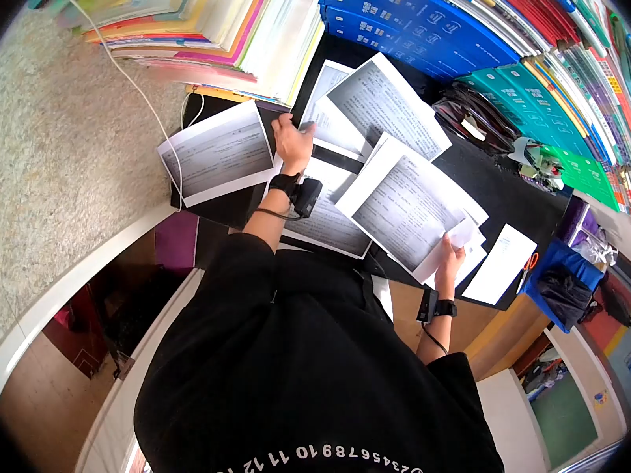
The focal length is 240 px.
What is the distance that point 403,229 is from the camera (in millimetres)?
537

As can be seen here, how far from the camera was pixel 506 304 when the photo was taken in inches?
28.67

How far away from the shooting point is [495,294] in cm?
74.6

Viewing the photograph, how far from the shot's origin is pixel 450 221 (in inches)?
19.40

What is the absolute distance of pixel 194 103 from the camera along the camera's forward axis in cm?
49.9

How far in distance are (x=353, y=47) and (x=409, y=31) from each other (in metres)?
0.18

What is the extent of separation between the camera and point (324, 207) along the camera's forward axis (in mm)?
611

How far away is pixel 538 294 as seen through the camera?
39.50 inches

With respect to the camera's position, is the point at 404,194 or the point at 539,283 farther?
the point at 539,283

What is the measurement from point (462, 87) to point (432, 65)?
82mm

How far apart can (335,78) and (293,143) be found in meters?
0.20

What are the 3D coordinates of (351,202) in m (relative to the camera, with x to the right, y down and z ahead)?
(0.085, -0.081, 0.564)

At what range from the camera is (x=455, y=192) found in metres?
0.46

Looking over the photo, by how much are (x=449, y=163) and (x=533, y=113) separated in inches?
11.59

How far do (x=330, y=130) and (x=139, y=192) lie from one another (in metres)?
0.49

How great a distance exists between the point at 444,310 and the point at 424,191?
0.27 meters

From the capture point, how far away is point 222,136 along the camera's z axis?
0.55m

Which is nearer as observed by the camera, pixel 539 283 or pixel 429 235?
pixel 429 235

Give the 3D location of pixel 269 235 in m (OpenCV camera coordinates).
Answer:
(-0.074, -0.001, 0.387)

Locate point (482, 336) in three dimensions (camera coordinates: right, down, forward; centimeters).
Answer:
(151.1, 92.8, 168.0)
